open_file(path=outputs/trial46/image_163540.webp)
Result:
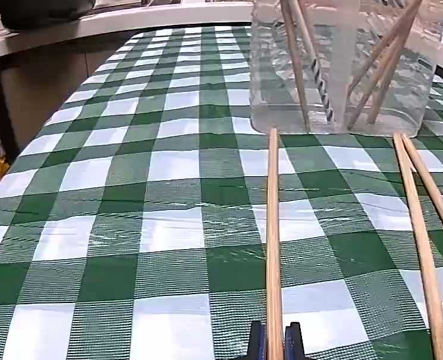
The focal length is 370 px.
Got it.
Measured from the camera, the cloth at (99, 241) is 17 centimeters away.
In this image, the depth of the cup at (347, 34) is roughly 23 centimeters.
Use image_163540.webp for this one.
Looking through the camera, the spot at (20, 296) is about 14 centimeters away.
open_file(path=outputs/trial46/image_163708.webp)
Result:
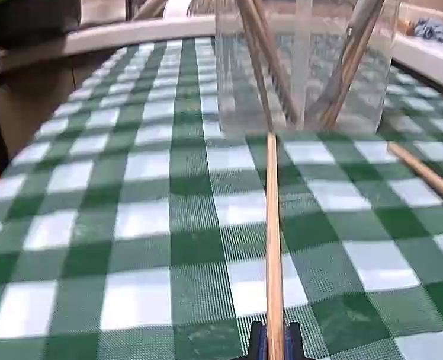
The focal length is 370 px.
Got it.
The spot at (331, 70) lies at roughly 28 centimeters from the camera.
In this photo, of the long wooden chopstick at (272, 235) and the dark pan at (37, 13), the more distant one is the dark pan.
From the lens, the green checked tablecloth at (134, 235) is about 19 centimeters away.
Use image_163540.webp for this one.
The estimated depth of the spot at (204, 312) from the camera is 13 centimeters.
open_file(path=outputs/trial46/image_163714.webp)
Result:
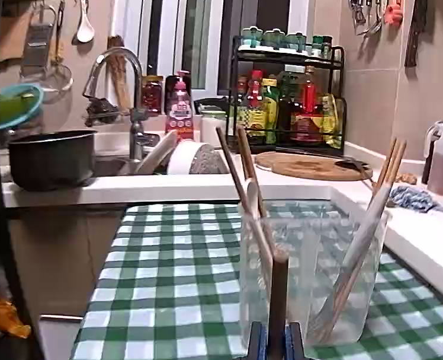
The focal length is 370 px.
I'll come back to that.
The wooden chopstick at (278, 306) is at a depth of 11 centimeters.
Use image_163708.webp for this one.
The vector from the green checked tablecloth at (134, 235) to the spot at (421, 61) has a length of 47 centimeters.
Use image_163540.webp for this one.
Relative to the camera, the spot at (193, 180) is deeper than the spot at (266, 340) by 11 centimeters.
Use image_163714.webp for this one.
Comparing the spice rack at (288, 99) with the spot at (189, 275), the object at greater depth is the spice rack at (288, 99).
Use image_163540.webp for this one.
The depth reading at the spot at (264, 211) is 19 centimeters.
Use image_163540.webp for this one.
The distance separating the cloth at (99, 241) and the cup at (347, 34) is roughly 21 centimeters.
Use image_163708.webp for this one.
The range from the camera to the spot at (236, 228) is 19 centimeters.
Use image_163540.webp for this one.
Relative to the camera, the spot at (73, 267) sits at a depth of 16 centimeters.
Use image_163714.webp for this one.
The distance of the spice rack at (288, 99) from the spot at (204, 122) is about 31 centimeters.
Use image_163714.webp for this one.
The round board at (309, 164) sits 101 centimeters from the camera.
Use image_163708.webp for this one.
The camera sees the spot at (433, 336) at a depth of 12 centimeters.
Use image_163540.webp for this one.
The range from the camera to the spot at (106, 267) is 16 centimeters.
